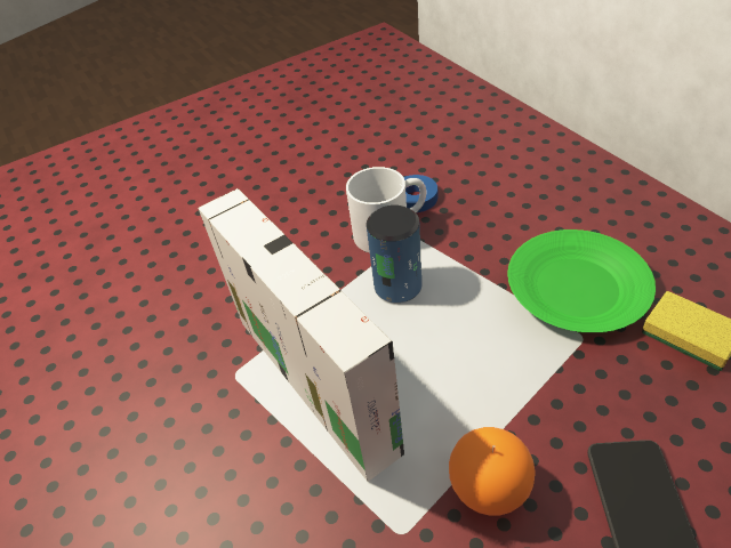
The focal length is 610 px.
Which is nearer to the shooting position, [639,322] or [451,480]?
[451,480]

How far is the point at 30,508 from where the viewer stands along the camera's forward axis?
66.6cm

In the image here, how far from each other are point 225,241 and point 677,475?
0.524m

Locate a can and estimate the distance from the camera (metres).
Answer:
[395, 252], 0.746 metres

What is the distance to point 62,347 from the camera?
82.3 centimetres

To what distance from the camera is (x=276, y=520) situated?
631 mm

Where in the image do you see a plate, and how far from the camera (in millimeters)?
(581,281), 809 millimeters

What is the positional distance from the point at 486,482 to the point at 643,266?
0.394 meters

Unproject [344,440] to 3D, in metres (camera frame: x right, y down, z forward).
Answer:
(-0.022, 0.175, 0.641)

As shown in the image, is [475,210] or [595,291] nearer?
[595,291]

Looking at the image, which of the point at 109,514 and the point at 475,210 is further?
the point at 475,210

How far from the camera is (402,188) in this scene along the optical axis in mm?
837

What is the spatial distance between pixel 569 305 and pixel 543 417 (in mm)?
169

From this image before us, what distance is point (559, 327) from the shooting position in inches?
29.05

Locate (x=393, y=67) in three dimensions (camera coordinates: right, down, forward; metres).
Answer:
(0.058, -0.427, 1.264)

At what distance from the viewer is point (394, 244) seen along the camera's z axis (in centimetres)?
73.7

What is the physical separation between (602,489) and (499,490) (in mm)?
125

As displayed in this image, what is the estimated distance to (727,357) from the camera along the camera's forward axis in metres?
0.684

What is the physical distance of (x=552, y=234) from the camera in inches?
33.47

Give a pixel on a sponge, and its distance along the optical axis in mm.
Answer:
(691, 330), 714 mm

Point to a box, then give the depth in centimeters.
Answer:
(310,332), 53.5 centimeters
